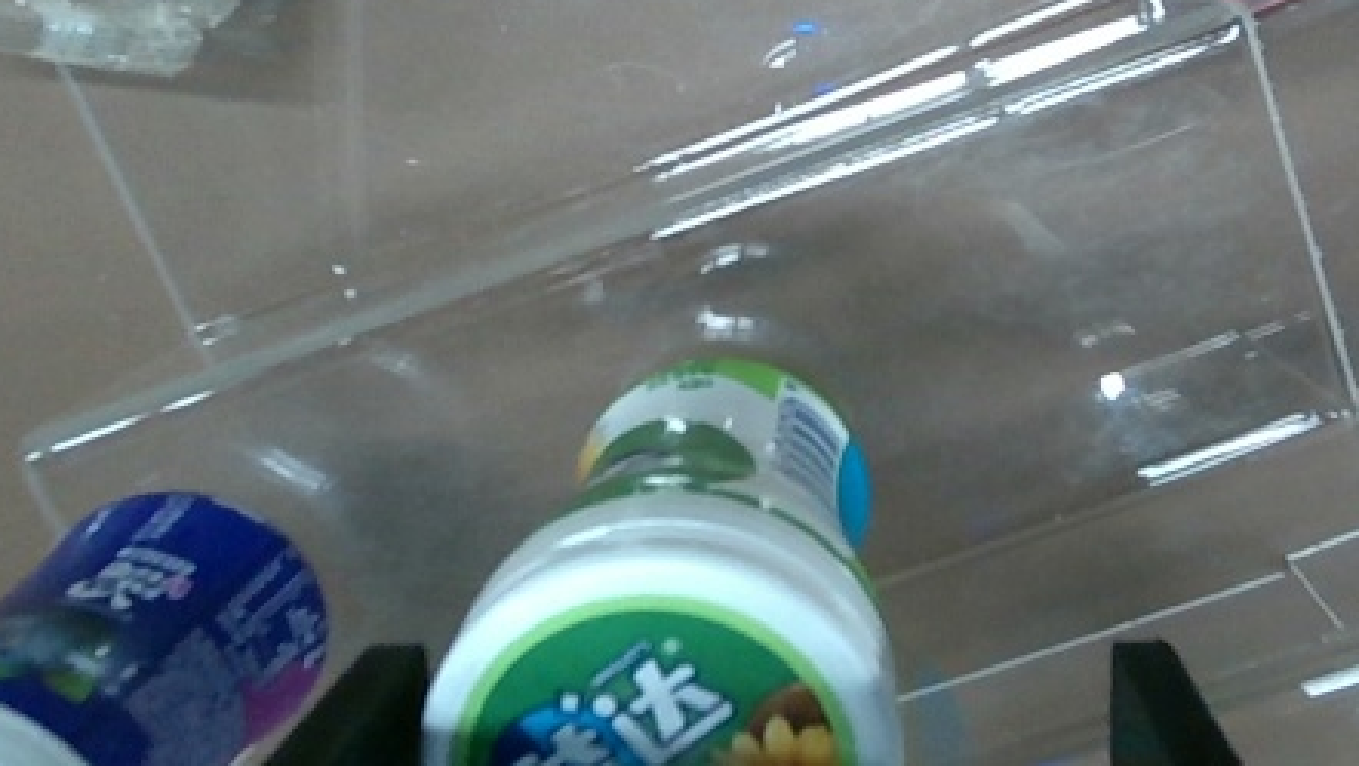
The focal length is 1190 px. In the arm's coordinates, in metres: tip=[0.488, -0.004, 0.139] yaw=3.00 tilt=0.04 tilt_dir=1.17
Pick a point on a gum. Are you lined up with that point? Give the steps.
Gum: at (665, 746)
Spot straight below the gripper: (781, 658)
Offset right in the picture ≈ -0.011 m
Offset up in the picture ≈ 0.001 m
Picture right, in the arm's axes = (cos(yaw), sin(yaw)) = (cos(3.00), sin(3.00)) = (-0.990, 0.141)
Picture up, in the arm's axes = (-sin(yaw), cos(yaw)) = (-0.141, -0.990)
Move = offset right × picture right + offset up × picture up = -0.011 × (-0.990, 0.141) + 0.001 × (-0.141, -0.990) = (0.011, -0.003) m
New position = tip + move = (0.488, -0.004) + (0.011, -0.003) = (0.499, -0.007) m
Distance to move = √(0.011² + (-0.003)²) = 0.011 m
Lined up (within 0.02 m)? 0.011 < 0.02, so yes
